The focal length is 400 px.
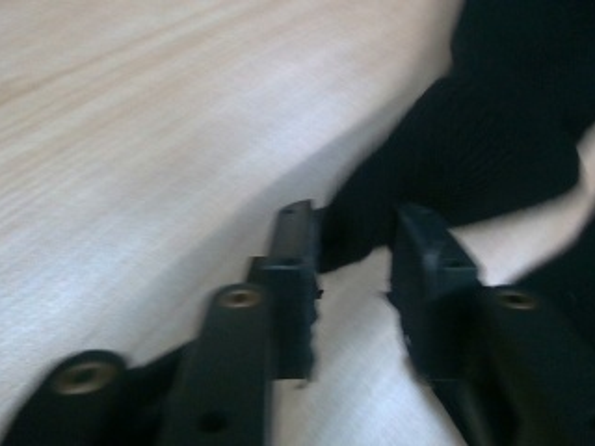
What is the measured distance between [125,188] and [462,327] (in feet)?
0.40

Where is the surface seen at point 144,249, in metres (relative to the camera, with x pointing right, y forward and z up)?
(-0.053, 0.141, -0.009)

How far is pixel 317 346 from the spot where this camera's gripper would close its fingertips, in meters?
0.04

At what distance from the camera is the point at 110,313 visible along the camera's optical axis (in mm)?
132

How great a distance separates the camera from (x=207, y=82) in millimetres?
166

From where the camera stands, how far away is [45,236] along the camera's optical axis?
138 mm

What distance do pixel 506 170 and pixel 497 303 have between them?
8.8 cm

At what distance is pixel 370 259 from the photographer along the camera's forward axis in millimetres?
147

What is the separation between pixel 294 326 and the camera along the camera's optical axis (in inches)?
3.04

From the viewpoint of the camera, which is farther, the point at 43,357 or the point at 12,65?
the point at 12,65

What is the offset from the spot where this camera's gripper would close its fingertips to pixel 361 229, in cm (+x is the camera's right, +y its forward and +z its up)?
(0.4, 1.0, 0.5)

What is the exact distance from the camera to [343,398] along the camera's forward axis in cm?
13.2

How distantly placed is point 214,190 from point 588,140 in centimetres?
17.3

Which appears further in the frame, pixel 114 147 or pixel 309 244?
pixel 114 147

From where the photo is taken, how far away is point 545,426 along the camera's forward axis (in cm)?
4.8

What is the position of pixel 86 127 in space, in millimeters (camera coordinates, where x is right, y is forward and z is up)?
(-79, 153, 36)

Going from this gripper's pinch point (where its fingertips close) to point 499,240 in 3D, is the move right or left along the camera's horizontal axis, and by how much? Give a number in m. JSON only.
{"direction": "right", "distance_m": 0.066}

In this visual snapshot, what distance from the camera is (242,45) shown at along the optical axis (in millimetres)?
174

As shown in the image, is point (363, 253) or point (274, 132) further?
point (274, 132)

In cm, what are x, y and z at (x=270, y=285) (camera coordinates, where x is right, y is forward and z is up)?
(-0.5, 7.8, -1.2)

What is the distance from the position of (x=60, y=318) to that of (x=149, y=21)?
124 mm

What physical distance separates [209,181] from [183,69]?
5.1cm

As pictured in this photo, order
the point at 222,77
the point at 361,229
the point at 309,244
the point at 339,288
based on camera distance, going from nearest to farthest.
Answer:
the point at 309,244, the point at 361,229, the point at 339,288, the point at 222,77

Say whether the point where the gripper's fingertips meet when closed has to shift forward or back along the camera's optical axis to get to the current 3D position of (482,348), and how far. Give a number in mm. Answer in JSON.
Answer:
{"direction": "back", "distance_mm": 46}

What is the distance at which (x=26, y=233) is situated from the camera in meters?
0.14

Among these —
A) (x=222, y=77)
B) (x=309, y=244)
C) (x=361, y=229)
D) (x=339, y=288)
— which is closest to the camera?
(x=309, y=244)
